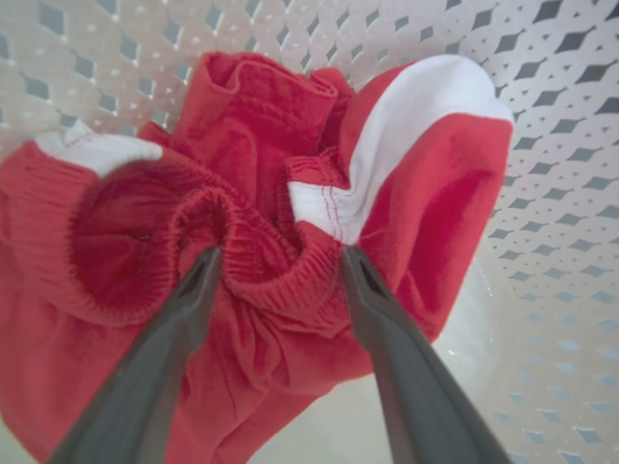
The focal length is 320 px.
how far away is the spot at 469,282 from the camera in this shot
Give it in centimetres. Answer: 16.7
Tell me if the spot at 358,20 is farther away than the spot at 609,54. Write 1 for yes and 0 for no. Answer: 1
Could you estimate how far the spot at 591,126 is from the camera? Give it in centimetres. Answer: 10.5
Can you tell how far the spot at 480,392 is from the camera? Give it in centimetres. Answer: 15.1
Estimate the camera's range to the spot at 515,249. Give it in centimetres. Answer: 14.5
